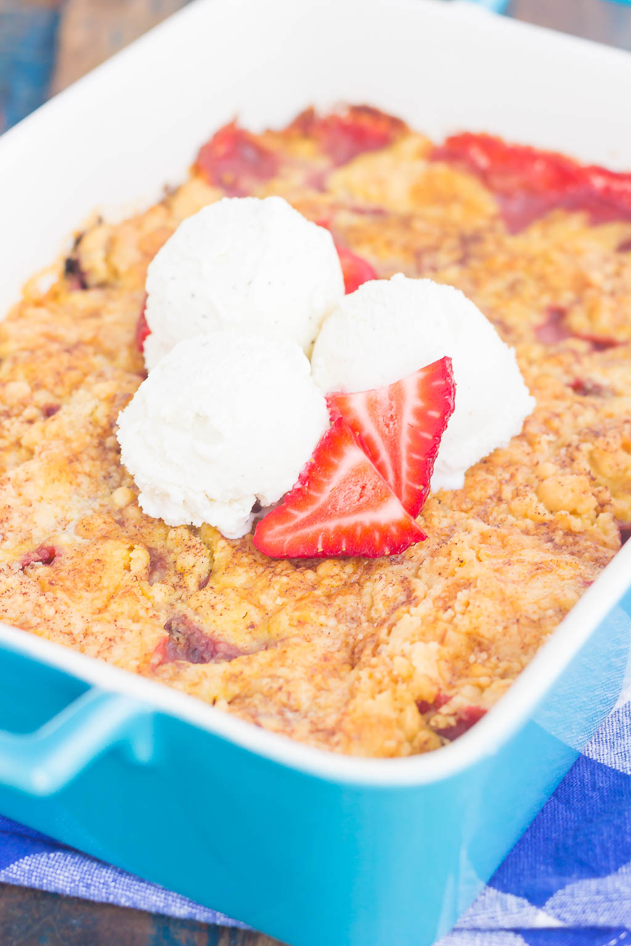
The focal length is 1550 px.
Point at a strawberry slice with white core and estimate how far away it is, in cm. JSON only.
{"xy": [337, 508], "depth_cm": 34.1}
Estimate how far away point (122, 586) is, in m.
0.345
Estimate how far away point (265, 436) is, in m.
0.346
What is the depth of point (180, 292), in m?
0.383
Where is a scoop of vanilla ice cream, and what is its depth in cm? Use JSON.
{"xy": [417, 342], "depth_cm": 36.5}
